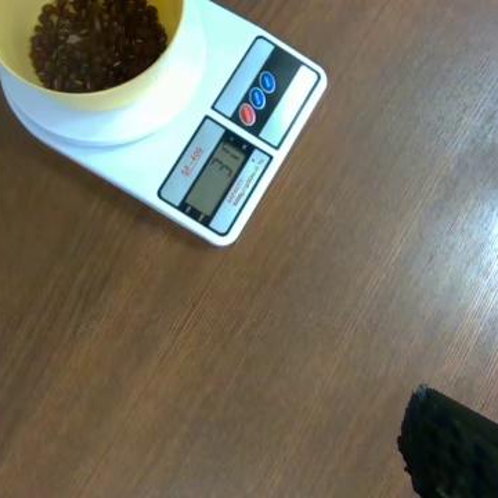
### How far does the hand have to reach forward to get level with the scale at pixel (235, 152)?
Depth-wise, along the approach, the scale at pixel (235, 152) lies in front of the fingers by 9.5 inches.

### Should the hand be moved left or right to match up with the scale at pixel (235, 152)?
To bring the tool in line with the scale at pixel (235, 152), nudge it right.

